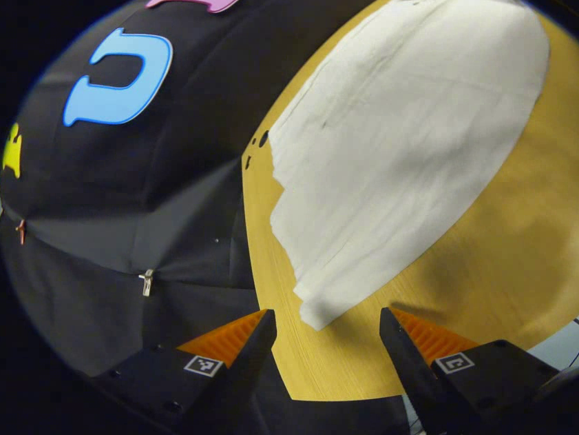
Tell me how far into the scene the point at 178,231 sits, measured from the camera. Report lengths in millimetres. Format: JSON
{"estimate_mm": 678}
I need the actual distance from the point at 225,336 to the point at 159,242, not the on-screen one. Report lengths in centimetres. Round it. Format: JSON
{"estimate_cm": 67}
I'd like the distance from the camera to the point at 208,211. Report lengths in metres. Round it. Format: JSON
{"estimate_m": 0.72}
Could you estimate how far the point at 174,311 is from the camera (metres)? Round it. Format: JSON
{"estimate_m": 0.57}
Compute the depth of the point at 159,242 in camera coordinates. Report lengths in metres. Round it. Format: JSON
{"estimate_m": 0.65}
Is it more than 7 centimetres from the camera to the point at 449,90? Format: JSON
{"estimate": true}
